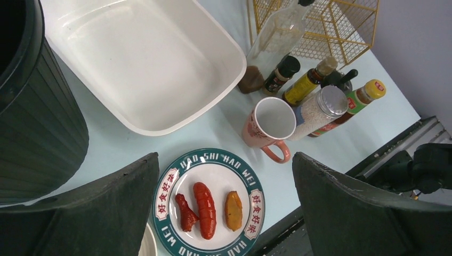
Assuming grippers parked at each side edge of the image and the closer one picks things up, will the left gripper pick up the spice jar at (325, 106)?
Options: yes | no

no

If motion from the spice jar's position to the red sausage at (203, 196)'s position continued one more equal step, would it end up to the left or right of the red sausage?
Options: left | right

left

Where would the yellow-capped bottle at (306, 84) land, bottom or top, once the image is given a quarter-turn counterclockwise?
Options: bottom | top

top

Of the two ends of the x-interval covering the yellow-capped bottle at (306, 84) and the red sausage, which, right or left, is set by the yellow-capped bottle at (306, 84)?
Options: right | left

right

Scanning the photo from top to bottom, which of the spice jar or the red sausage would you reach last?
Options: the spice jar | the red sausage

the red sausage

